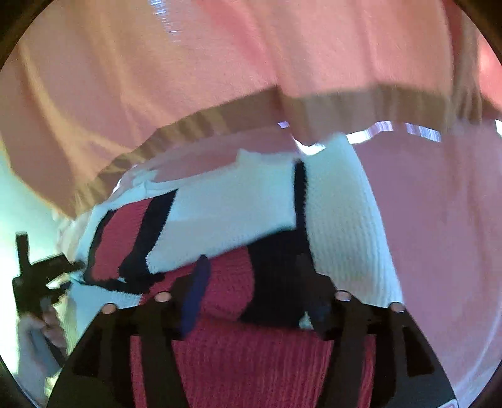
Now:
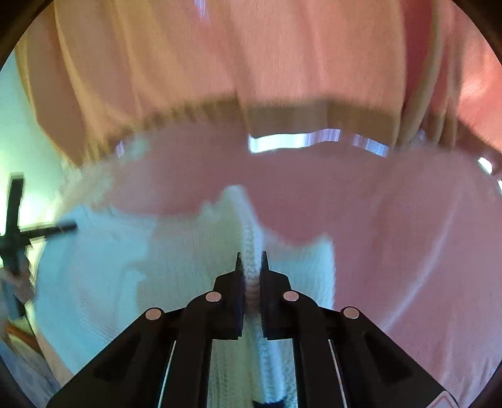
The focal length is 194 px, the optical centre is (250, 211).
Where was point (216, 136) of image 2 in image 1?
[256, 146]
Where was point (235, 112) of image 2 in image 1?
[267, 113]
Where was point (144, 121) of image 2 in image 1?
[144, 145]
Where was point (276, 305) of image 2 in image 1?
on the gripper
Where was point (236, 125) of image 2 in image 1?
[273, 128]
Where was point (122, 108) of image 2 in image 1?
[113, 134]
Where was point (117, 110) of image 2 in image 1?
[106, 137]
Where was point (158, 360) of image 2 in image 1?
on the gripper
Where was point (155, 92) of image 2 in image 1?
[154, 104]
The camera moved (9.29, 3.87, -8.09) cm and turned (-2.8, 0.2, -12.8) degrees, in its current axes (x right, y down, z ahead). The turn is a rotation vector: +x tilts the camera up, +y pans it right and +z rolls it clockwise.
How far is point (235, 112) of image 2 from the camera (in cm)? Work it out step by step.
Match in image 1: (267, 113)
Lens distortion: too large to triangulate
Depth ≈ 35.9 cm
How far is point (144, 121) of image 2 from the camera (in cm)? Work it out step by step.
Match in image 1: (144, 145)
Lens distortion: too large to triangulate
Depth ≈ 39.9 cm
